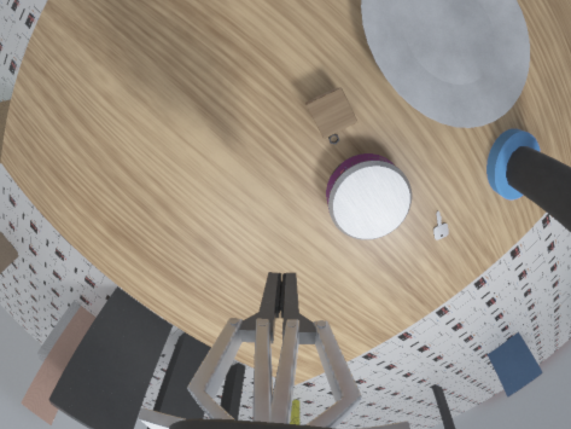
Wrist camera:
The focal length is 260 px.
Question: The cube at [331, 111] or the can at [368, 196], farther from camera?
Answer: the can

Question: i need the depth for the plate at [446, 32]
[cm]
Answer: around 18 cm

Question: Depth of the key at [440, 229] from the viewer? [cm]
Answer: around 28 cm

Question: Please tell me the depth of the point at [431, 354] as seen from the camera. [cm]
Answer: around 150 cm

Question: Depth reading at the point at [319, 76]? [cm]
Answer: around 22 cm

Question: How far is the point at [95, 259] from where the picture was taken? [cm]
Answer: around 34 cm

